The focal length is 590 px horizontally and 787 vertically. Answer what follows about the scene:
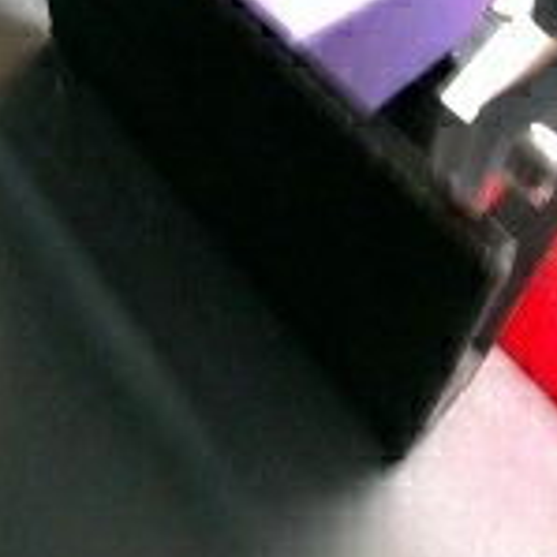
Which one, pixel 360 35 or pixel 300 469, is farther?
pixel 360 35

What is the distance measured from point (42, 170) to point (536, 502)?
0.405 ft

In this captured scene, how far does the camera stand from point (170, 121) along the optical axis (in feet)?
0.389

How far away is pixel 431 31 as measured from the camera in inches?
5.87

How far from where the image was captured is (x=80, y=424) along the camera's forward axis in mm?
68

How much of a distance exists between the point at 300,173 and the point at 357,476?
0.039 m

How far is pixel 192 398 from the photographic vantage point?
0.085 m

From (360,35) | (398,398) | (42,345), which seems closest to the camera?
(42,345)

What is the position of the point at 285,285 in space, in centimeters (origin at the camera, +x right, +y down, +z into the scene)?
(0.1, 0.1, 11.0)

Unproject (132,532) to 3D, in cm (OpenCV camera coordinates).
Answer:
(-1.5, 2.0, 6.3)

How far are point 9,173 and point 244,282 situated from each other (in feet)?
0.161

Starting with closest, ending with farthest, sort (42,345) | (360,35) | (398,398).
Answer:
(42,345) → (398,398) → (360,35)

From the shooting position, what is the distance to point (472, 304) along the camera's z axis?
0.079 m

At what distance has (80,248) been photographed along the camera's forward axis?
9.3cm

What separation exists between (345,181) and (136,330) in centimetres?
3.6

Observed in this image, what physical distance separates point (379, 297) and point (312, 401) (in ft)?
0.072

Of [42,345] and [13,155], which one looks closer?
[42,345]

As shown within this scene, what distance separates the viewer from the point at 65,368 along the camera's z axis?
7.3 centimetres

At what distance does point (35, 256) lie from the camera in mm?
85

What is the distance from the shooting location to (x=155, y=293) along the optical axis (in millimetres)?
98

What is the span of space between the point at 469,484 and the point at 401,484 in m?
0.026

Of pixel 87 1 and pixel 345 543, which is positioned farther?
pixel 87 1

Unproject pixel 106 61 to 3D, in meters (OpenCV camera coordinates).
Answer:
(-0.039, -0.037, 0.129)
